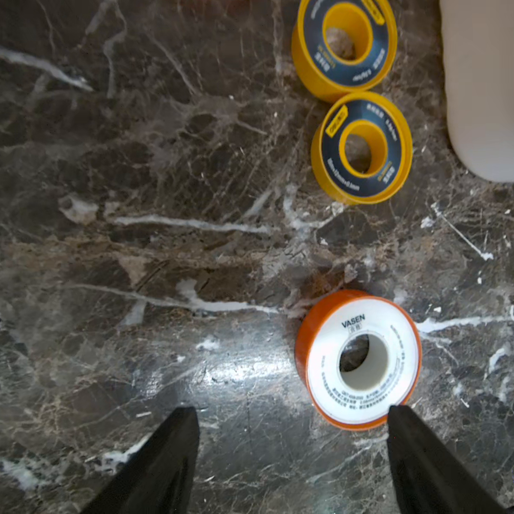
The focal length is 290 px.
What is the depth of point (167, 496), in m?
0.08
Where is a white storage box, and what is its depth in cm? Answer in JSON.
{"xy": [506, 143], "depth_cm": 14.8}
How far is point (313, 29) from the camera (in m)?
0.15
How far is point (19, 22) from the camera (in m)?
0.13
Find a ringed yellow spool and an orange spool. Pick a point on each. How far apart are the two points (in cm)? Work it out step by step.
Ringed yellow spool: pixel (363, 115), depth ≈ 15.8 cm
Orange spool: pixel (355, 395), depth ≈ 16.3 cm
Difference across the image ≈ 14.6 cm
Depth difference = 16.3 − 15.8 = 0.5 cm
Distance = √(difference across the image² + depth difference²) = √(14.6² + 0.5²) = 14.6 cm
